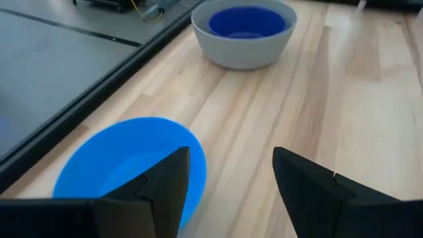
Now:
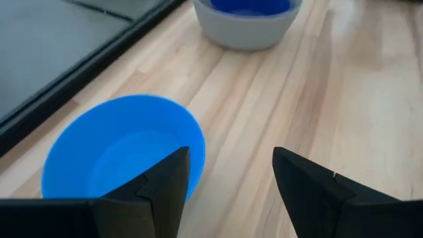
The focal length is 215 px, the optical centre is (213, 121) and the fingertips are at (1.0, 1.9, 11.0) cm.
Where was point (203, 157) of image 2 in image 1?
[204, 175]
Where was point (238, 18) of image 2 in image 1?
[235, 40]
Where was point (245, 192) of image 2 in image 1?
[249, 208]
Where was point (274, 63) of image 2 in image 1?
[274, 80]
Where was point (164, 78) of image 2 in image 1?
[169, 99]
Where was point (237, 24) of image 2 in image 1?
[235, 46]
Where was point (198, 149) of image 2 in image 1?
[199, 166]
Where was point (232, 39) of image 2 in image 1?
[231, 60]
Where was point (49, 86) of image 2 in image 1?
[61, 112]
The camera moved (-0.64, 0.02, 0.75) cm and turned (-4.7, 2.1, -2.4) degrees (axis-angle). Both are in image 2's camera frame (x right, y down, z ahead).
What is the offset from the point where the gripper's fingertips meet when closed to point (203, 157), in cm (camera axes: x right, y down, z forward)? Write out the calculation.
Same point in image 1: (204, 175)
Lens distortion: small
With the camera's turn undone = (204, 175) rotated by (4.7, -2.1, 2.4) degrees = (194, 156)
Shift in x = 194 - 203 = -9 px, too small to triangulate
Depth ~ 16.8 cm
Right of the camera = (x - centre x) * depth / focal length = (203 - 213) * 16.8 / 215 = -0.8 cm
Down from the camera = (y - centre y) * depth / focal length = (157 - 121) * 16.8 / 215 = 2.8 cm
Offset = (right, down, depth) - fingertips = (-0.8, 2.8, 16.8) - (1.0, 1.9, 11.0) = (-1.8, 0.9, 5.8) cm
Is that point where the fingertips would close? no
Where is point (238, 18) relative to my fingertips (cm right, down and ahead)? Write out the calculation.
Same point in image 1: (235, 40)
Lens distortion: small
With the camera's turn undone = (235, 40) rotated by (4.7, -2.1, 2.4) degrees = (232, 20)
Shift in x = 232 - 238 = -6 px, too small to triangulate
Depth ~ 26.4 cm
Right of the camera ~ 3.1 cm
Down from the camera ~ -12.8 cm
Offset = (right, down, depth) - fingertips = (3.1, -12.8, 26.4) - (1.0, 1.9, 11.0) = (2.1, -14.7, 15.4) cm
Is that point where the fingertips would close? no
